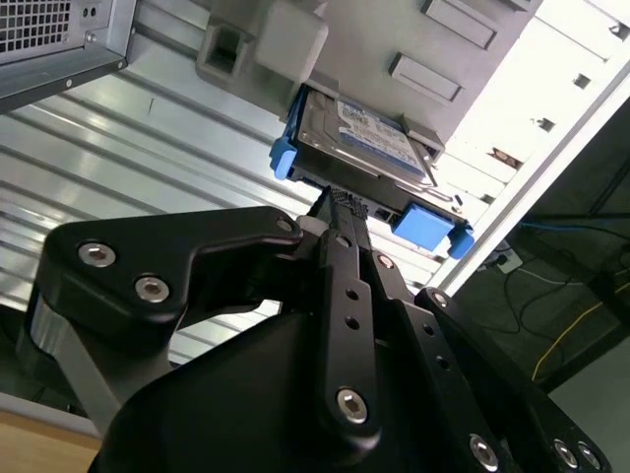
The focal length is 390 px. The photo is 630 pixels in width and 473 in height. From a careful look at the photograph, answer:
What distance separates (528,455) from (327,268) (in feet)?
0.19

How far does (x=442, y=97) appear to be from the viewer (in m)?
0.31

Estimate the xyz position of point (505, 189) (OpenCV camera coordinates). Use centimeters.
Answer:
(18.3, -4.3, 36.9)

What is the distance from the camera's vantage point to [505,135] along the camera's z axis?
1.118 ft

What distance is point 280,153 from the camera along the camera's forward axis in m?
0.19

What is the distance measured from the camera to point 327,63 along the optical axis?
1.005ft

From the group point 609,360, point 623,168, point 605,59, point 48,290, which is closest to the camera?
point 48,290

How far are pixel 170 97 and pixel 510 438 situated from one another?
1.119 ft

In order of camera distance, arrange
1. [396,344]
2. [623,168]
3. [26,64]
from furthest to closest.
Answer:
[623,168], [26,64], [396,344]

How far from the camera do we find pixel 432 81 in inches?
11.96

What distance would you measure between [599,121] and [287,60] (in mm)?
298

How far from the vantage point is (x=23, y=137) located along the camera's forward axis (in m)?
0.36

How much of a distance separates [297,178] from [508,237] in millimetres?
1272

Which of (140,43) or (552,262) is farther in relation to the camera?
(552,262)

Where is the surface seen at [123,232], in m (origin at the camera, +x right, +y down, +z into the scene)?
(-0.039, -0.001, 0.080)

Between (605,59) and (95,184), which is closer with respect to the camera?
(605,59)

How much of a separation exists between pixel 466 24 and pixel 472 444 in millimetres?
299

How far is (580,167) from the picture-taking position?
3.802ft

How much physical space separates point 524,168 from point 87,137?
1.326ft

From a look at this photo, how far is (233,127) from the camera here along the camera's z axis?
347 mm

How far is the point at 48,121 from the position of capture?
1.153ft

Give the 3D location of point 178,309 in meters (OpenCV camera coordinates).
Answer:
(-0.024, 0.013, 0.070)

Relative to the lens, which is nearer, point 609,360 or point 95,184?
point 95,184
